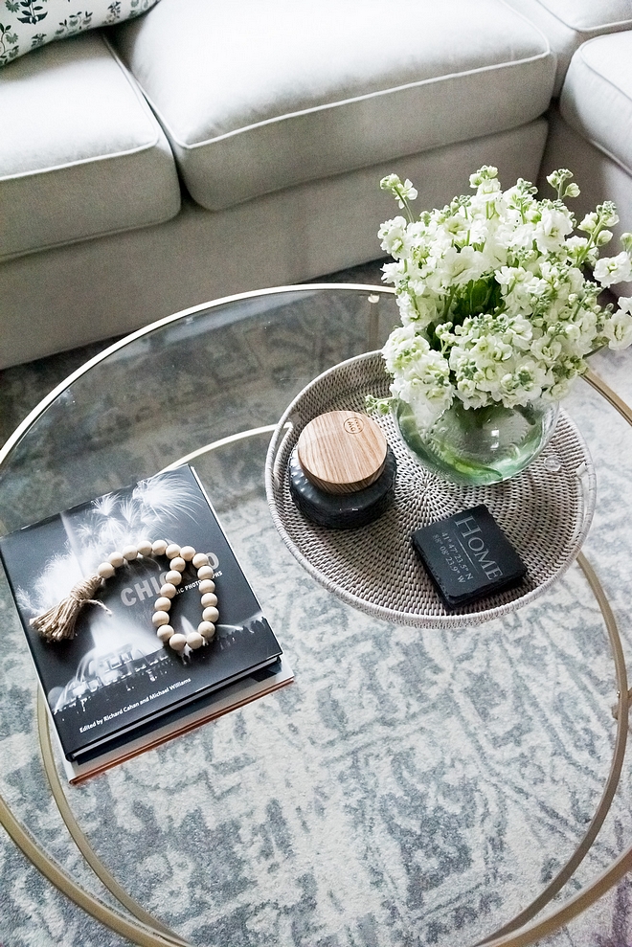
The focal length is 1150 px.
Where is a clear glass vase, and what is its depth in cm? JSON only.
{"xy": [479, 439], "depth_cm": 117.2}
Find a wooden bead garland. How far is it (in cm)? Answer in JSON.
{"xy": [161, 606], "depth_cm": 118.0}
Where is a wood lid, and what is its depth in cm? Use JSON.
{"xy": [342, 451], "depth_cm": 122.6}
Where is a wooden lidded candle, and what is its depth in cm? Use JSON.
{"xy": [342, 470], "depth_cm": 121.3}
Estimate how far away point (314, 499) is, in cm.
123.6
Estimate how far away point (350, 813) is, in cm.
130.9
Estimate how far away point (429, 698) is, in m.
1.386
